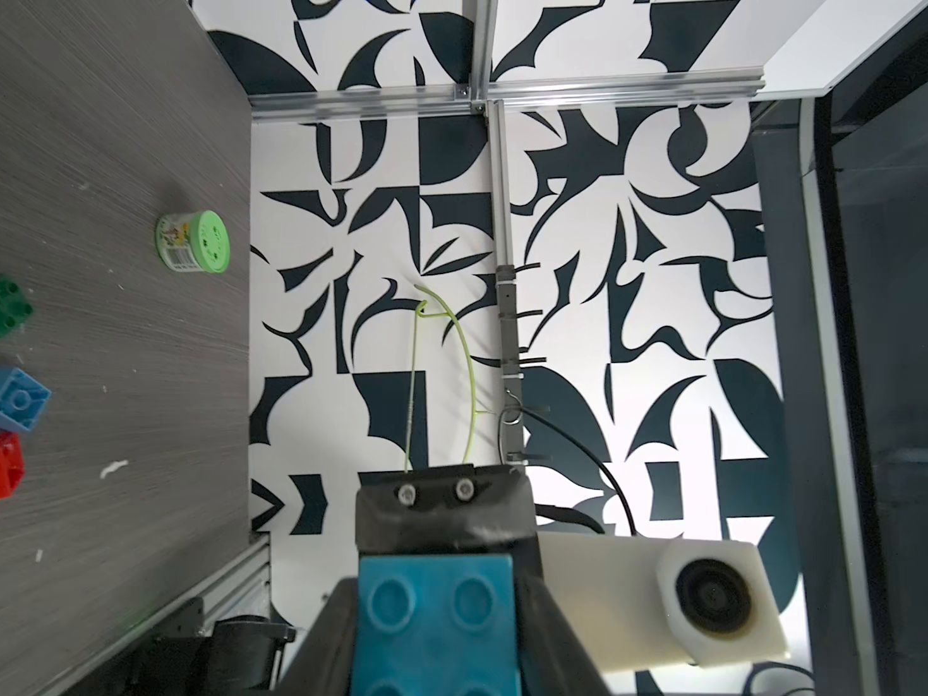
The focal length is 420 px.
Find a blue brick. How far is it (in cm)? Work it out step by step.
Pixel: (437, 659)
Edge pixels: (355, 656), (517, 656)
Span in the image = 517 - 355 = 162 px
True span ~ 2.9 cm
Depth = focal length * true span / span in the image = 420 * 2.9 / 162 = 7.5 cm
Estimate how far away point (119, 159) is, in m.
0.438
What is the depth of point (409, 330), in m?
0.793
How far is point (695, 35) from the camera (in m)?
0.713
